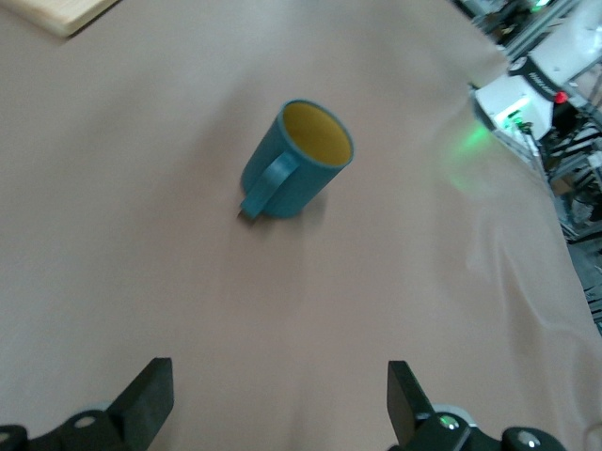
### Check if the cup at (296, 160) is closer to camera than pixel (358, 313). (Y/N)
Y

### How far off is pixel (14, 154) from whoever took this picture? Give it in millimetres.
277 mm

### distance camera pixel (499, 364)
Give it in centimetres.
45.6 cm

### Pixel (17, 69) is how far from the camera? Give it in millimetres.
313 mm

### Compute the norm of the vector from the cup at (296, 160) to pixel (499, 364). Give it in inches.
14.6 in

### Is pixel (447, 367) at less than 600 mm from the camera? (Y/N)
Y

